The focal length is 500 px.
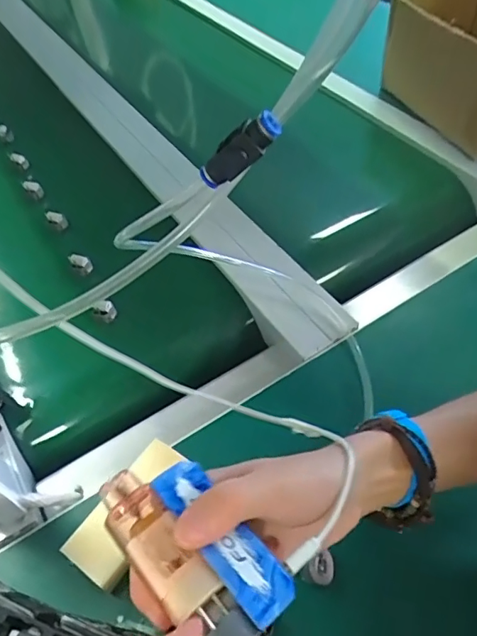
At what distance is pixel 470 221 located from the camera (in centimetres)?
70.3

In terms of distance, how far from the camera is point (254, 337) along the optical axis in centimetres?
65.1

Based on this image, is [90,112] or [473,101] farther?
[90,112]

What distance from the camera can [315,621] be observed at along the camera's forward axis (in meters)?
0.385

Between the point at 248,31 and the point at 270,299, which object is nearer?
the point at 270,299

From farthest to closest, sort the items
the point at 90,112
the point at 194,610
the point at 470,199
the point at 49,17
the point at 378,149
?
the point at 49,17 > the point at 90,112 > the point at 378,149 > the point at 470,199 > the point at 194,610

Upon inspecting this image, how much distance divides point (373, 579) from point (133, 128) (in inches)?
29.14

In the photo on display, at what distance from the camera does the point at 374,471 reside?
0.288 meters

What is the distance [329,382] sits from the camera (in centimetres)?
51.4

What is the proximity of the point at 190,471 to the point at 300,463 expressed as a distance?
0.198 feet

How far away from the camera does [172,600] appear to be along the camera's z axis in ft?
0.667

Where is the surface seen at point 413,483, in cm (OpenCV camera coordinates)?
(10.7, 10.1, 30.5)

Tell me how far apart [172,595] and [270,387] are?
0.314 m

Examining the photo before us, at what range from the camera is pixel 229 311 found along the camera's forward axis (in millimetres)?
641

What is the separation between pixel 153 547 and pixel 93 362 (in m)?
0.418

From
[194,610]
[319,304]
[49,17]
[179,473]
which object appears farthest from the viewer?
[49,17]

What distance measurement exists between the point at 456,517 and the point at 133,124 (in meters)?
0.744

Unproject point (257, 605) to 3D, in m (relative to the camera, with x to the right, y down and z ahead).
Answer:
(0.008, 0.117, 0.202)

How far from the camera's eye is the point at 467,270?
586mm

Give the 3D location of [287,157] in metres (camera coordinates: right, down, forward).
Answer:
(0.087, -0.288, 0.890)

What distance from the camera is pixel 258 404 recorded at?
50.5 cm

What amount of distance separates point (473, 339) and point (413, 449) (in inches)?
12.73

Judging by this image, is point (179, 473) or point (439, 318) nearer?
point (179, 473)
